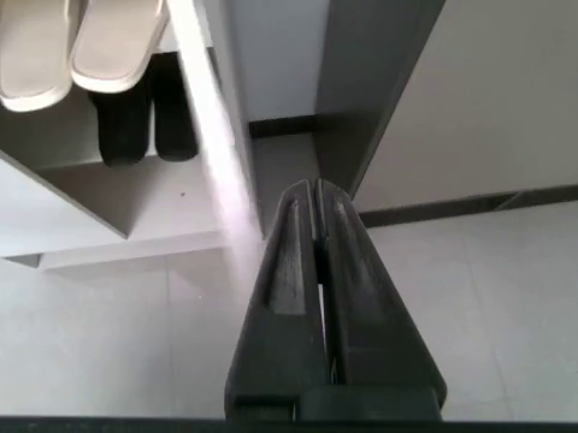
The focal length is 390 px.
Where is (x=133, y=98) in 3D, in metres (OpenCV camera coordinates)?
(-0.249, -0.190, 0.626)

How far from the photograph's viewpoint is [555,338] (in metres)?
0.960

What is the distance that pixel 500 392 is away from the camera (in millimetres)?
919

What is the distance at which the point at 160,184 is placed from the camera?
881 millimetres

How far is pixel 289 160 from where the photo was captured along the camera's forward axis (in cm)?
111.3

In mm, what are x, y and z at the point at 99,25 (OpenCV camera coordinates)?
(-193, -194, 397)

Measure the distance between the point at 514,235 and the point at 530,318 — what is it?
0.208m

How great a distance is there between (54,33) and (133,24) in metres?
0.080

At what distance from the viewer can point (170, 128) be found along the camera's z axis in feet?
2.069

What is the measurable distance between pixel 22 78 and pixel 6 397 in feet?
2.793

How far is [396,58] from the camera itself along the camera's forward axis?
0.424m

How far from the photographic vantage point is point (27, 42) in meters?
0.393

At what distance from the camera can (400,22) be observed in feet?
1.310

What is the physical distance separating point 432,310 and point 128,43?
874 mm

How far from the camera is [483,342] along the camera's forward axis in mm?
958

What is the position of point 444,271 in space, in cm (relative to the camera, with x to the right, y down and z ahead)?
(39.0, 13.7, 99.4)
